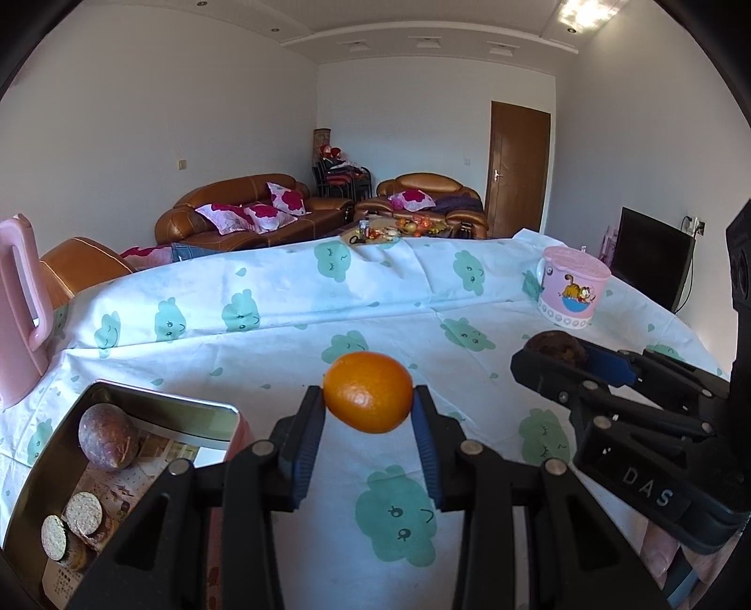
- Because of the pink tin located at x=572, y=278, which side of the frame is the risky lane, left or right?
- Right
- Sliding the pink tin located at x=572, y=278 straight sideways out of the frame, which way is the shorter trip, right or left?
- Right
